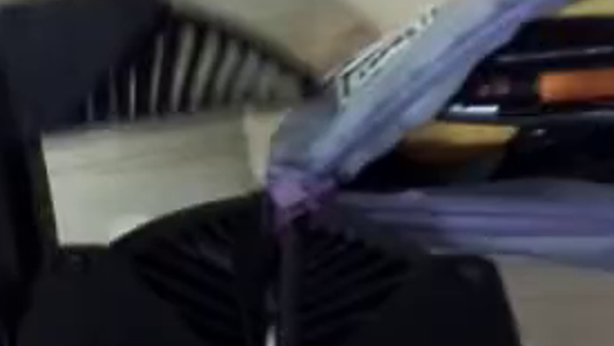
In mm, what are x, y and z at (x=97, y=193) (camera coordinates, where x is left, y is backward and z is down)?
(98, -375, 9)

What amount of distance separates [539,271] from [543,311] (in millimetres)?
15

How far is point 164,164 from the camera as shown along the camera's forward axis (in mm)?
359

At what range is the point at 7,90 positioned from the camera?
214 millimetres

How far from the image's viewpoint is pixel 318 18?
1.049 feet

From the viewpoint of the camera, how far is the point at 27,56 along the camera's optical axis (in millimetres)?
213

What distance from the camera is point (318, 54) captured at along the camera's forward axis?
322 millimetres

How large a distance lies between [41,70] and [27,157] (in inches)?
1.00

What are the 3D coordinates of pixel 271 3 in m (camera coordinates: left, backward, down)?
(0.015, -0.326, -0.068)

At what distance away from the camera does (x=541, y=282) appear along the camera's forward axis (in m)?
0.307

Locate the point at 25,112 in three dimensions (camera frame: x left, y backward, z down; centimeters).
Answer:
(7.5, -21.5, -1.6)

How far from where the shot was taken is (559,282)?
0.305 meters

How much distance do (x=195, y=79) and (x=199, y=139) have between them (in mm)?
120

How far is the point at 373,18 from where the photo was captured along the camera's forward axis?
311mm

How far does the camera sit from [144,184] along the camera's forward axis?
0.365m

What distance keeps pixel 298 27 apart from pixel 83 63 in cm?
12.6
